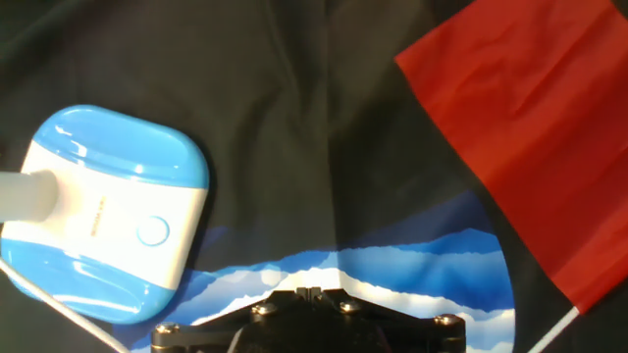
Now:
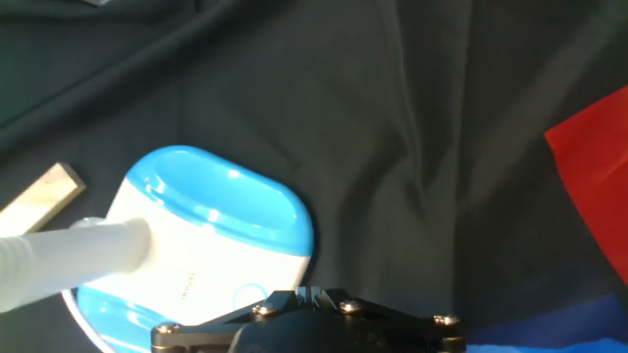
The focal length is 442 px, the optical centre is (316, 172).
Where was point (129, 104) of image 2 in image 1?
[31, 75]
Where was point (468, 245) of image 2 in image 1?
[344, 163]
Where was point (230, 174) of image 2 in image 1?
[128, 125]
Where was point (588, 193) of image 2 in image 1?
[440, 106]
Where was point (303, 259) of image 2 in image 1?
[199, 191]
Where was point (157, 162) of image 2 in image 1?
[59, 121]
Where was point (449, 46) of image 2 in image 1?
out of view
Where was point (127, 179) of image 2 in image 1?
[35, 138]
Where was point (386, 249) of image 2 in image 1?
[274, 175]
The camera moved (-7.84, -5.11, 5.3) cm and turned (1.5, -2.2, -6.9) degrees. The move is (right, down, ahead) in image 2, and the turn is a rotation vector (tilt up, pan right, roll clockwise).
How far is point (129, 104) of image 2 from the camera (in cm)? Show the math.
Same point in image 1: (31, 75)
Lens distortion: small
Corrected for the turn = (31, 75) rotated by (-1.5, 2.2, 6.9) degrees = (69, 58)
Disparity in x = 69 − 129 = -60 px
Pixels from centre = 69 − 316 = -247 px
Depth = (focal length × move right − pixels from centre × move ahead) / disparity = (442 × (-7.84) − (-247) × 5.3) / (-60) = (-3465.28 − (-1309.1)) / (-60) = -2156.18 / (-60) = 35.9 cm
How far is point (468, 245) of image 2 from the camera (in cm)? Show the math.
Same point in image 1: (344, 163)
Lens distortion: small
Corrected for the turn = (344, 163) rotated by (-1.5, 2.2, 6.9) degrees = (361, 179)
Disparity in x = 361 − 468 = -107 px
Pixels from centre = 361 − 316 = 45 px
Depth = (focal length × move right − pixels from centre × move ahead) / disparity = (442 × (-7.84) − 45 × 5.3) / (-107) = (-3465.28 − 238.5) / (-107) = -3703.78 / (-107) = 34.6 cm
